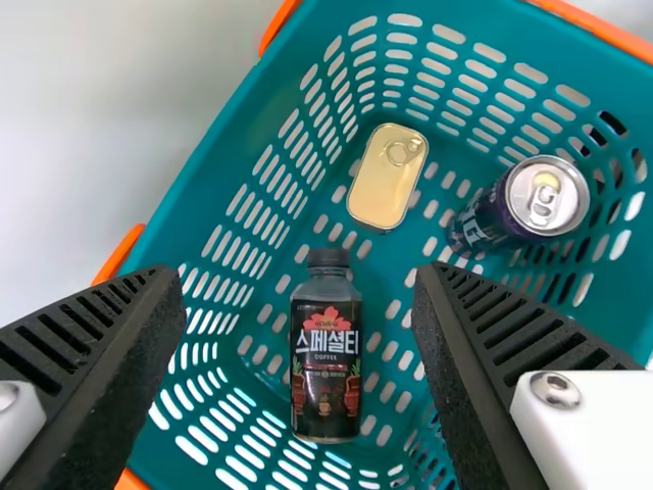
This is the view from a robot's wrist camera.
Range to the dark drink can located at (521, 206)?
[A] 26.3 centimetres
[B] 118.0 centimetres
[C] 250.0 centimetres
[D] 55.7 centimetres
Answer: A
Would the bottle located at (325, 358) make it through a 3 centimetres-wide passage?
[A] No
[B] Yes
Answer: A
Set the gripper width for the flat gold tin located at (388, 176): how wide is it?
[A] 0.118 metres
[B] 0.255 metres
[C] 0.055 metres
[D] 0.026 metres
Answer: C
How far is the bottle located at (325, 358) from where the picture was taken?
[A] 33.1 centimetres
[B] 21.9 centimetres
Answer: A
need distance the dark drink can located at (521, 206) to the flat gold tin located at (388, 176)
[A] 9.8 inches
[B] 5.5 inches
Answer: B
